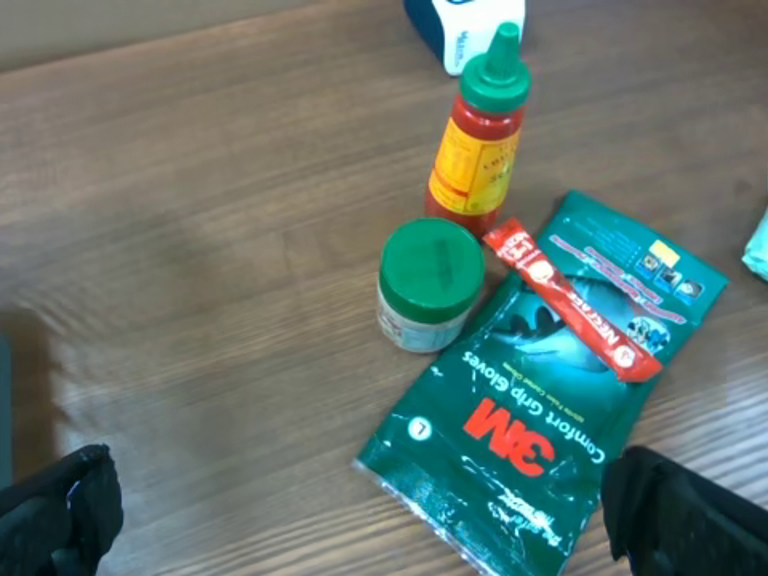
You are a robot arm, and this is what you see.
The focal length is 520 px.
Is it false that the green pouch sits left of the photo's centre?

yes

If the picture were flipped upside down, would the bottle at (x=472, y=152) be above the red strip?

no

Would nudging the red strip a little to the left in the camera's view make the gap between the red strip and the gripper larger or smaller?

smaller

